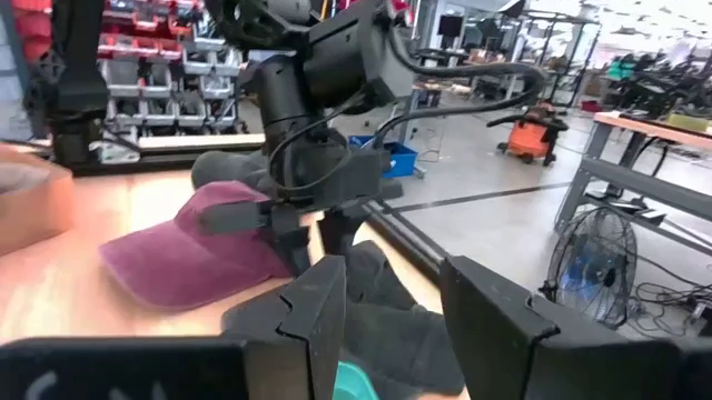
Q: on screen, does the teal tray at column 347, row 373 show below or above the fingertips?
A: below
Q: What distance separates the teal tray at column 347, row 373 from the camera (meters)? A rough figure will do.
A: roughly 0.22 m
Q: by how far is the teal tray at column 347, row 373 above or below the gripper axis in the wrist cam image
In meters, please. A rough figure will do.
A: 0.12 m down
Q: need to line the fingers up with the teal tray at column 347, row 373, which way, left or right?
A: left
